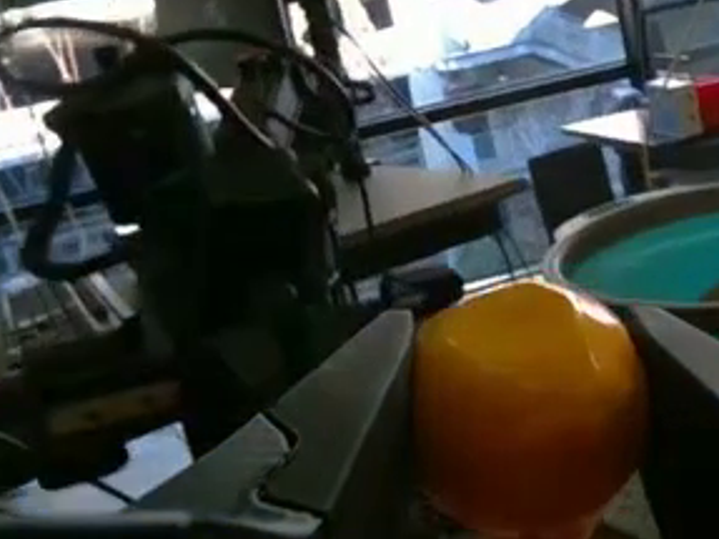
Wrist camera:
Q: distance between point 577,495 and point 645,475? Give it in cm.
~1.4 cm
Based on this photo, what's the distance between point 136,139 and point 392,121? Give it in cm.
~323.7 cm
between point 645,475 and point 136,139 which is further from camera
Point 136,139
